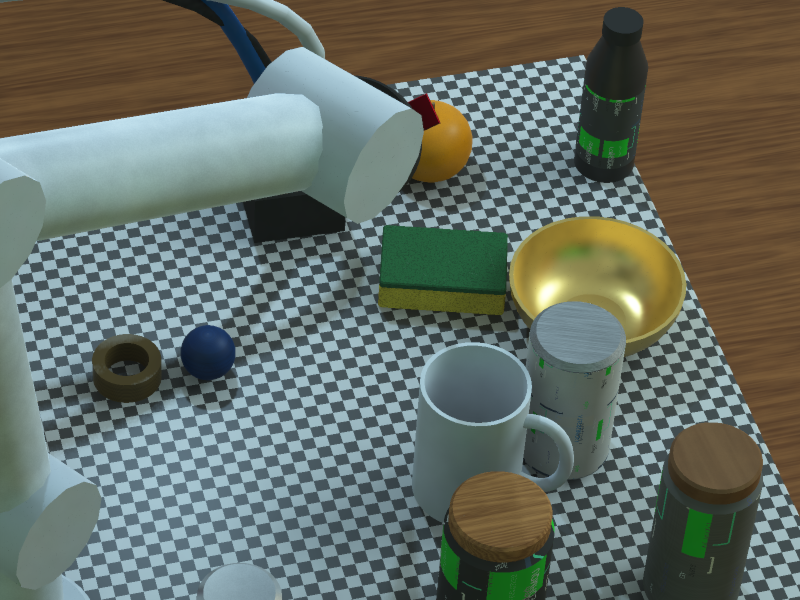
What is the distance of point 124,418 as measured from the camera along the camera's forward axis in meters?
2.060

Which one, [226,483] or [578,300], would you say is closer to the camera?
[226,483]

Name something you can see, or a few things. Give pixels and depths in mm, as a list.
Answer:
- jar [496,540]: 1855 mm

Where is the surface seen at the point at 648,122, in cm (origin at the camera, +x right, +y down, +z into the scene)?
(31.8, -22.7, 369.2)

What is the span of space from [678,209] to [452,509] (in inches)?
69.35

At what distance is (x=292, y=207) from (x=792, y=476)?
1.280 meters

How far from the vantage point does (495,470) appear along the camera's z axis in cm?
196.7

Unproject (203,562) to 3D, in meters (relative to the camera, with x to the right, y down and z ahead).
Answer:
(-0.134, 0.180, 1.975)

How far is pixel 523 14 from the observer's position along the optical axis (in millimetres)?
3824

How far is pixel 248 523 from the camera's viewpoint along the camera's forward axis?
2.000 m

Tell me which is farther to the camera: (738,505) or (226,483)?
(226,483)

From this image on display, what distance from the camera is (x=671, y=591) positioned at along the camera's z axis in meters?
1.935

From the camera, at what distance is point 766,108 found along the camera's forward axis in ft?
12.209

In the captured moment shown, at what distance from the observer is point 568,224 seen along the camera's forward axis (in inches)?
84.81

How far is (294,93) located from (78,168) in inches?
6.87

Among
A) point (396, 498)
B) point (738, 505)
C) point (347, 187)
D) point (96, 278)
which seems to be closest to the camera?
point (347, 187)

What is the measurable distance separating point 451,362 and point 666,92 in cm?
180.2

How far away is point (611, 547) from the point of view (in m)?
2.001
